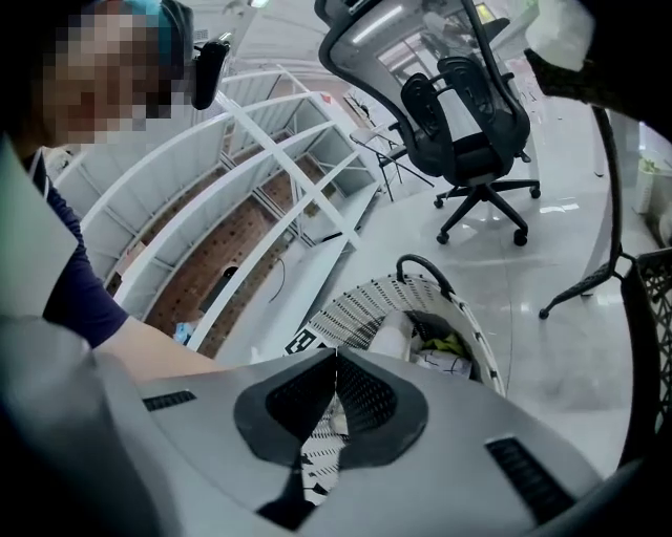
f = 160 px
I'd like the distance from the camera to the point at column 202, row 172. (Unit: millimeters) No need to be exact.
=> In camera coordinates, the point at column 202, row 172 has a depth of 963 mm.
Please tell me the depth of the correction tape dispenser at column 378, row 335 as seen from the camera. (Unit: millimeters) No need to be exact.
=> This photo doesn't show any correction tape dispenser.
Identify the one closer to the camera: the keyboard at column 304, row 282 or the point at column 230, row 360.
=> I can't tell, because I don't see any keyboard.
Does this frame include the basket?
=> Yes
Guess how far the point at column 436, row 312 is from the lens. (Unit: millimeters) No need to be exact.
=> The camera sees the point at column 436, row 312 at a depth of 303 mm.
